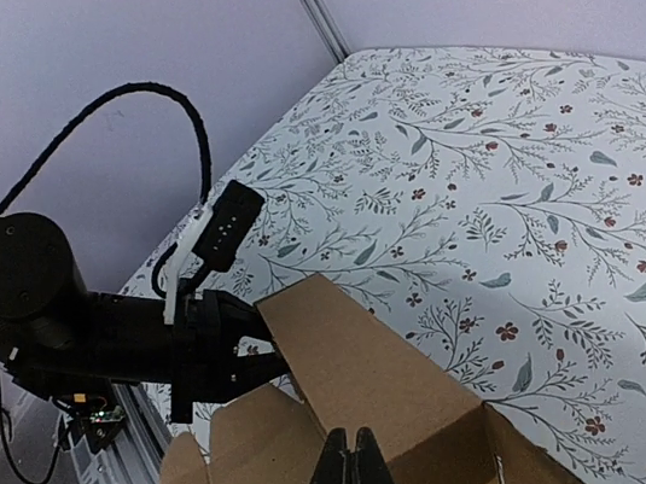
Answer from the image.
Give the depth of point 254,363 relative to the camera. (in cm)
27.1 centimetres.
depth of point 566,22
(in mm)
446 millimetres.
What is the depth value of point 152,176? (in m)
0.686 metres.
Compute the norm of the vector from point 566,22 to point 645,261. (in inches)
14.9 inches.
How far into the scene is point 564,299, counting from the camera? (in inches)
11.4 inches.
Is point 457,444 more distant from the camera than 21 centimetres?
No.
